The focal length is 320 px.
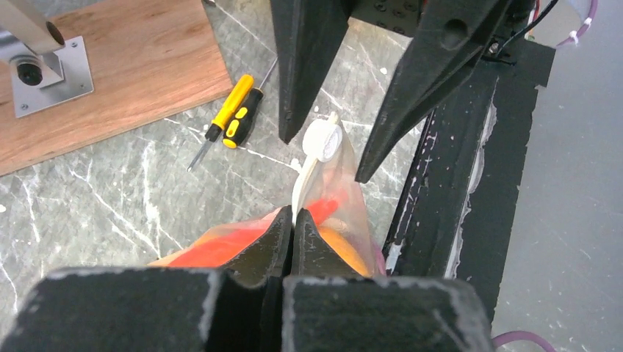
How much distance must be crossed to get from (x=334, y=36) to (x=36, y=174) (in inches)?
16.69

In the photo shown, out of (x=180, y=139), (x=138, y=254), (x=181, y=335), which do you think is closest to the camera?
(x=181, y=335)

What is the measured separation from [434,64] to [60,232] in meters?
0.431

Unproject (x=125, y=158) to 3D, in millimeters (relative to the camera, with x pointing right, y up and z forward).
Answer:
(-231, 25, 392)

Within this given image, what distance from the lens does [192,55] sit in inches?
16.72

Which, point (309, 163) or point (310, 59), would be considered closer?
point (309, 163)

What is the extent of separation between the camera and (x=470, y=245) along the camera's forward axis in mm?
341

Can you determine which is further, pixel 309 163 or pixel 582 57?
pixel 582 57

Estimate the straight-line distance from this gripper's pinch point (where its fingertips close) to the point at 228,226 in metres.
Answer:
0.214

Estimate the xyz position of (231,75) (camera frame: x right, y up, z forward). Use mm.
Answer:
(-107, 139, 428)

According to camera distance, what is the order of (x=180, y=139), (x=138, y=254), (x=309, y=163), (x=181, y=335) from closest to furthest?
(x=181, y=335) → (x=309, y=163) → (x=138, y=254) → (x=180, y=139)

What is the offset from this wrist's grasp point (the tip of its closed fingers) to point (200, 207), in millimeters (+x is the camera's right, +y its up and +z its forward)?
(-123, -16, 220)

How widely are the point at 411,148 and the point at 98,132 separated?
38.8 cm

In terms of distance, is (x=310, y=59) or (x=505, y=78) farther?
(x=505, y=78)

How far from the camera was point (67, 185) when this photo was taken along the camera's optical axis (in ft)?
1.254

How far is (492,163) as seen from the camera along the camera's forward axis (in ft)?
1.218

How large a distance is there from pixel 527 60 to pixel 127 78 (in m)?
0.530

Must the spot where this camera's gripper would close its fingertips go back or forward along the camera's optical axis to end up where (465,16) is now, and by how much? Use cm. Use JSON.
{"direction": "back", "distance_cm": 5.2}

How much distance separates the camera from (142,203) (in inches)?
14.65

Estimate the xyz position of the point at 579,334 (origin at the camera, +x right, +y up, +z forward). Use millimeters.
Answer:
(267, -155, 312)

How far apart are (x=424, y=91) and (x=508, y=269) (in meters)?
0.303

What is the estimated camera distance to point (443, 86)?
0.504ft

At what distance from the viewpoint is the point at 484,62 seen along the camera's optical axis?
41.9 cm

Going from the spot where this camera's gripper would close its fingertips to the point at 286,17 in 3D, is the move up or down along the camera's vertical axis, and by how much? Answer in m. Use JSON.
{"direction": "up", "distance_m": 0.084}

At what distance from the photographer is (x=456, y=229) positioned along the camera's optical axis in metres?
0.348

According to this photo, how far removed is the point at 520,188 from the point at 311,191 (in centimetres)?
32.4

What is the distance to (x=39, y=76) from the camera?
381 millimetres
